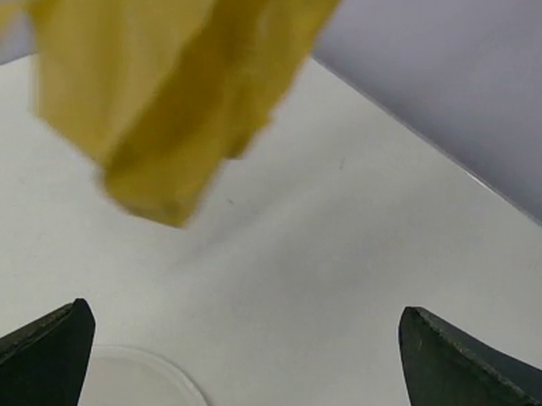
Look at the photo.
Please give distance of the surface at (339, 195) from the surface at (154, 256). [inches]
9 inches
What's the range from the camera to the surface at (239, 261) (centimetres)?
54 centimetres
